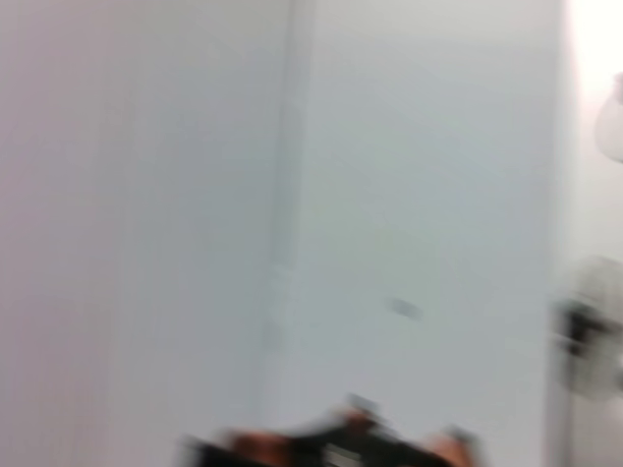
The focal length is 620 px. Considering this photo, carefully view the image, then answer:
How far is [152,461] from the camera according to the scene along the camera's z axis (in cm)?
70.9

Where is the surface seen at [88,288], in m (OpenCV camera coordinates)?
(-0.218, 0.054, 0.605)

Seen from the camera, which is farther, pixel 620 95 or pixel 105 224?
pixel 620 95

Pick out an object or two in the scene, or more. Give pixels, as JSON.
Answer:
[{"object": "bag", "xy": [330, 457]}]

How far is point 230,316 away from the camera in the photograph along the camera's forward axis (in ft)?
2.789

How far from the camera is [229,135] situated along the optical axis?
32.39 inches

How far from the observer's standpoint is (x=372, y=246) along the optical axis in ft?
2.987

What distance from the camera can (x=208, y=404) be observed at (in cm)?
80.9

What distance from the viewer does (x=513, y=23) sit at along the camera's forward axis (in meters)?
0.874

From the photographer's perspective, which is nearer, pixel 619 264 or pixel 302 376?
pixel 302 376

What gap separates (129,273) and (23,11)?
270mm

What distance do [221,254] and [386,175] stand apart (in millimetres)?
272

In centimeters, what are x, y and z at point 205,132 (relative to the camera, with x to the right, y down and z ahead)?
(-13.2, -12.5, 77.0)

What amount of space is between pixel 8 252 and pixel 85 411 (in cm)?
18.6

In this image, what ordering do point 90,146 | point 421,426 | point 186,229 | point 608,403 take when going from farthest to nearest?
point 608,403
point 421,426
point 186,229
point 90,146

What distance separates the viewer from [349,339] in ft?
2.986

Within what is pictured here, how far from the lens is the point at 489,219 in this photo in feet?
2.835

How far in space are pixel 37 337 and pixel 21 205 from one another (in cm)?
11.9
